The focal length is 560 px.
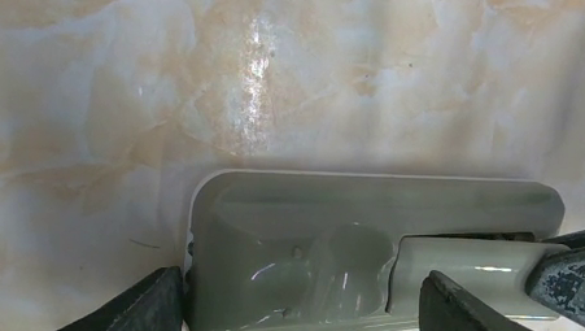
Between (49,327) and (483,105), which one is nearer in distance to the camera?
(49,327)

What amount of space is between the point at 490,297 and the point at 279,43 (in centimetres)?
9.4

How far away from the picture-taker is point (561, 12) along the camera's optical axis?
0.625 feet

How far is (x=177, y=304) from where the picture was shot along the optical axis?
0.14m

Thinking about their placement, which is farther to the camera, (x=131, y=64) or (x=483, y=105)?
(x=483, y=105)

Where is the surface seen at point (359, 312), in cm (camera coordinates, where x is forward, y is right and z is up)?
(15.3, 1.9, -4.1)

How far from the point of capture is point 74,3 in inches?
4.86

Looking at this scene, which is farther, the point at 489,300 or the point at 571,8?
the point at 571,8

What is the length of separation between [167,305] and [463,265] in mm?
83

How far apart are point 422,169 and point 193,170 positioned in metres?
0.08

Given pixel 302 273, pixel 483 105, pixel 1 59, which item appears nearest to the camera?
pixel 1 59

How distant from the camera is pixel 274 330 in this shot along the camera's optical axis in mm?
146

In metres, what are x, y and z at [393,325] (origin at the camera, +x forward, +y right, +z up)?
(0.160, 0.030, -0.047)

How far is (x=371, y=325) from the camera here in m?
0.16

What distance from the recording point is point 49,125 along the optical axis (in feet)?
0.42

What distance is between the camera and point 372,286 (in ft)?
0.50

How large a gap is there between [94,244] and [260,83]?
0.06 m

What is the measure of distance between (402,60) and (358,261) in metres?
0.06

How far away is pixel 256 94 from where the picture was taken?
148 millimetres

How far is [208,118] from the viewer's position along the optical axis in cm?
14.4

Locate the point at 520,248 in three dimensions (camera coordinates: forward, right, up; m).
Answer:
(0.163, 0.068, -0.025)

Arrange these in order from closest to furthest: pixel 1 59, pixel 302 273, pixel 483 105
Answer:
pixel 1 59 < pixel 302 273 < pixel 483 105

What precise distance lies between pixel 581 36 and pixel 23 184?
184mm
